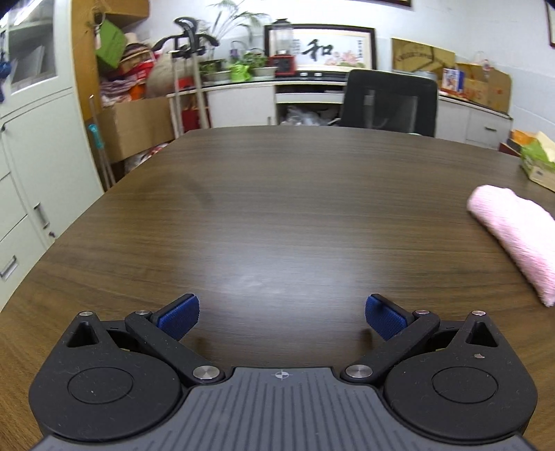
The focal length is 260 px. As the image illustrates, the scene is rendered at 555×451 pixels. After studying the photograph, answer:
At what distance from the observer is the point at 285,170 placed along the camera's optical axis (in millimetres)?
353

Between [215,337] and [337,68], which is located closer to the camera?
[215,337]

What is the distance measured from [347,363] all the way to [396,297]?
0.064 m

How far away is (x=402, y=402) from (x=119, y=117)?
1589 mm

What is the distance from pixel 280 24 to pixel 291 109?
70.2 cm

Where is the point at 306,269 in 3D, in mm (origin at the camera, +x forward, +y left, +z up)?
(200, -17, -26)

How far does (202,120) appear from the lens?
4.310 feet

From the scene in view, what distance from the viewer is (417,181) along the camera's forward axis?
32.4 centimetres

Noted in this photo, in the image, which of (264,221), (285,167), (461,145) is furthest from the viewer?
(461,145)

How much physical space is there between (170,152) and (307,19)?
1.878 m

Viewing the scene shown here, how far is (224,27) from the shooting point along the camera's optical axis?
1447mm

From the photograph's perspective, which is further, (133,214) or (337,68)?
(337,68)

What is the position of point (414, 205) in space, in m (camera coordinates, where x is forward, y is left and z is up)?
(0.272, -0.151, 0.036)

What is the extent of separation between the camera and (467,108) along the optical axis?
1.230 meters

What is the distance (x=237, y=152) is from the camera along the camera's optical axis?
0.424m

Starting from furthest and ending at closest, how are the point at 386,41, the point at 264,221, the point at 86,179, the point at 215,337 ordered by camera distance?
the point at 386,41
the point at 86,179
the point at 264,221
the point at 215,337

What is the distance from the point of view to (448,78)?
4.412 feet

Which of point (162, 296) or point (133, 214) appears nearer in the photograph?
point (162, 296)

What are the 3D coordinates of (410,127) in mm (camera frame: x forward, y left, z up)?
(992, -568, 489)

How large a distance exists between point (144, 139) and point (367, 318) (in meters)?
1.661

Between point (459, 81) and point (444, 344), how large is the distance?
199.7 cm

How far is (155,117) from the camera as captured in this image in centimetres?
141.3

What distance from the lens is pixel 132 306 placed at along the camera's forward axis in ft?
0.559
